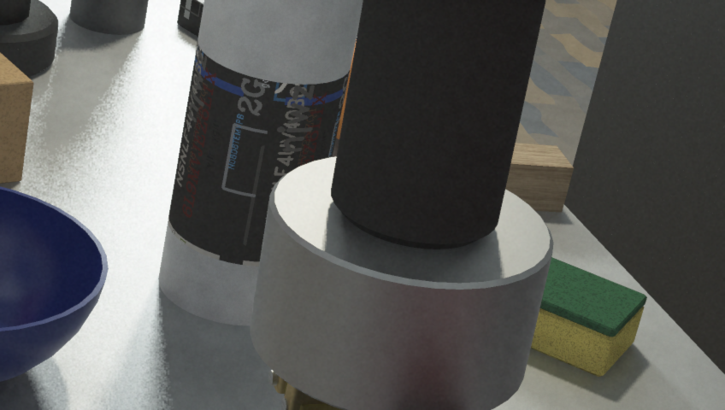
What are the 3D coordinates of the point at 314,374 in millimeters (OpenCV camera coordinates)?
(-12, 41, 445)

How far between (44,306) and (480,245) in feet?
1.998

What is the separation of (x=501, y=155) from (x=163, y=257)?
679 millimetres

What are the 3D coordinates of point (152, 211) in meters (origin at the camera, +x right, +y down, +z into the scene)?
(-0.135, 0.004, 1.193)

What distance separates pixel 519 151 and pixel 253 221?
0.309 metres

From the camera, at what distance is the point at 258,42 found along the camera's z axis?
1.008 metres

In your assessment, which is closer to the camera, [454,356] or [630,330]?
[454,356]

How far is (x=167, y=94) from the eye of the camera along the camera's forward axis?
53.78 inches

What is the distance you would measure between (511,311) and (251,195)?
2.007 feet

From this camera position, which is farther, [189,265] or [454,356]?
[189,265]

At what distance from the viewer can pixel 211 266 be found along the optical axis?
1.069 metres

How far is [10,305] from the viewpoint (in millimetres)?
1032

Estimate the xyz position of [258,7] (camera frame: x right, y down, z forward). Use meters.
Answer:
(-0.056, -0.107, 1.000)

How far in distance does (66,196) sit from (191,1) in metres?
0.333

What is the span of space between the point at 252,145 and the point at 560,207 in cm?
34.5

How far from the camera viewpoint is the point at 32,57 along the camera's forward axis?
1335mm

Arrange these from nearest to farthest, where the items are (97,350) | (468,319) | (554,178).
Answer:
1. (468,319)
2. (97,350)
3. (554,178)

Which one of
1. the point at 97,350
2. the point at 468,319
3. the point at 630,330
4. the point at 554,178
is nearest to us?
the point at 468,319

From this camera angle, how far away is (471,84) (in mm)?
424

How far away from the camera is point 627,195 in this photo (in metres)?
1.720

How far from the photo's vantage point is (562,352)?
1.115m

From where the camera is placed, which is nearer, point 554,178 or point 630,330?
point 630,330

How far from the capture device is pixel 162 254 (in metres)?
1.144
